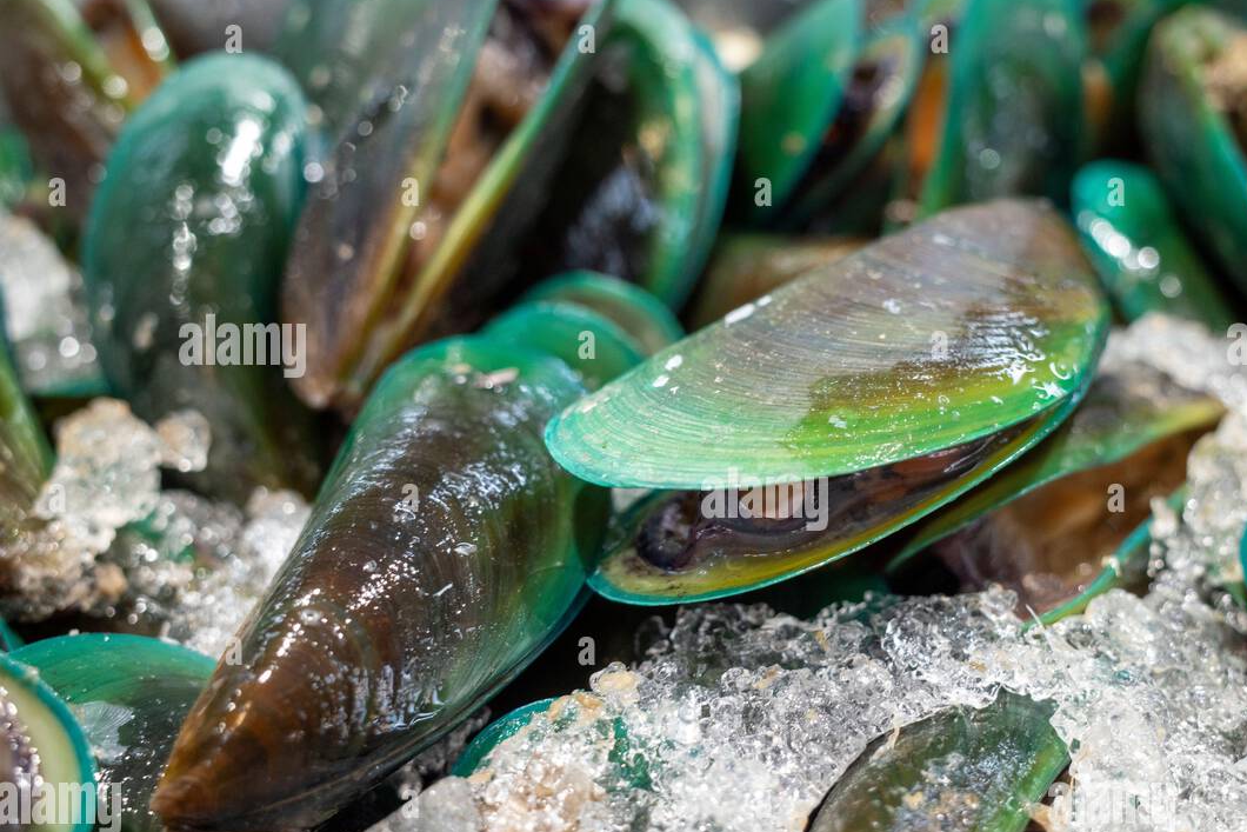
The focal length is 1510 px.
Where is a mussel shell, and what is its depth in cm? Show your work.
Pixel: (855, 363)
Opposite edges: (561, 464), (1094, 285)
Span in the image = √((1094 - 561)² + (464 - 285)²) = 562 px
Physical span ≈ 7.8 cm
Depth = focal length × physical span / span in the image = 1510 × 7.8 / 562 = 21.0 cm
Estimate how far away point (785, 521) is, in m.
0.211
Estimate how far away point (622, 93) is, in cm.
26.9
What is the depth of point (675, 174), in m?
0.265
